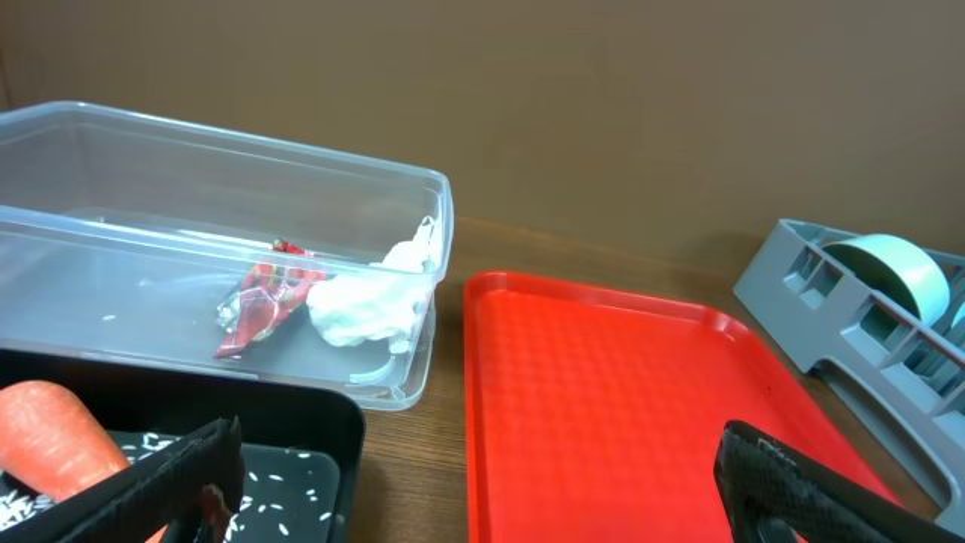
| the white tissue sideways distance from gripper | 0.08 m to the left |
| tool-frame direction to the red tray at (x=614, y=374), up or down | down |
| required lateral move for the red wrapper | left |
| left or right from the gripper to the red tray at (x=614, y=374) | right |
